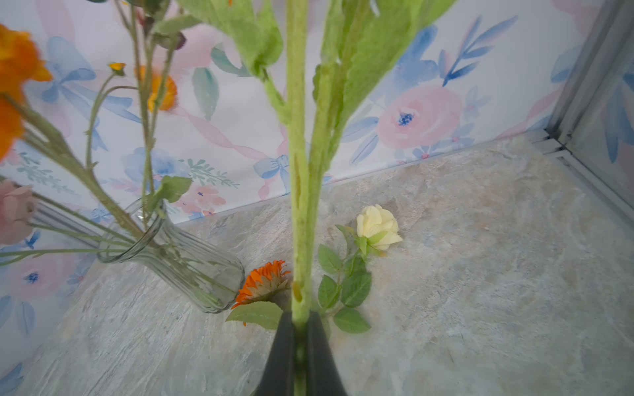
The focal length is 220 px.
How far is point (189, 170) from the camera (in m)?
0.524
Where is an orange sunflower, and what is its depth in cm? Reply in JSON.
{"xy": [265, 282], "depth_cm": 35.6}
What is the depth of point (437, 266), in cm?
33.0
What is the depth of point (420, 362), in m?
0.274
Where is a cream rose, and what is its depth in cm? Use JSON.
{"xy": [375, 220], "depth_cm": 36.2}
